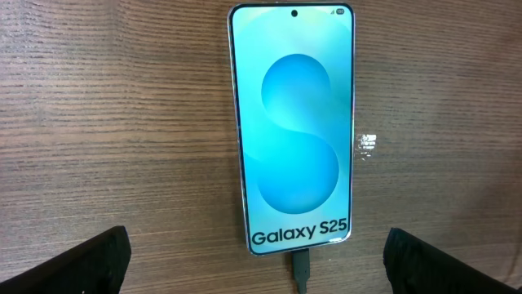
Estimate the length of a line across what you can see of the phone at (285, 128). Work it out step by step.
Physical size ≈ 7.0 cm
Opposite edges: (238, 129), (353, 127)
Size in pixels = √((353 − 238)² + (129 − 127)²) = 115 px
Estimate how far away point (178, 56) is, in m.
0.140
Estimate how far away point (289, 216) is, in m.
0.165
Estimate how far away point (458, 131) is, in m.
0.191
